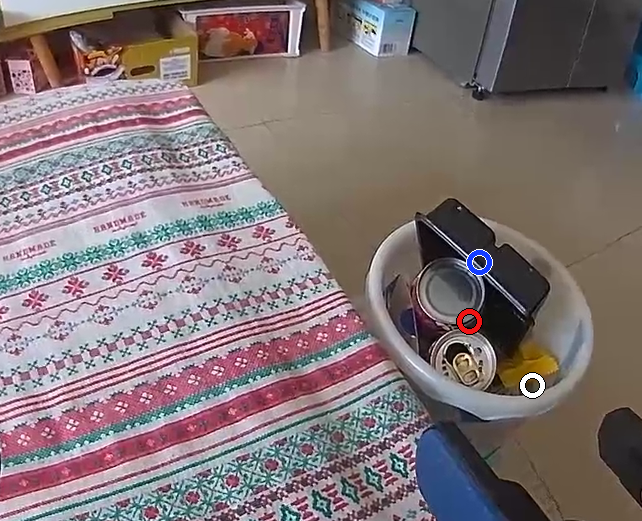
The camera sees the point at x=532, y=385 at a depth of 0.395 m.
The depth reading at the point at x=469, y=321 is 0.367 m.
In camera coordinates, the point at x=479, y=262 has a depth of 0.354 m.
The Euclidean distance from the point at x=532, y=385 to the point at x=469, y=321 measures 0.092 m.
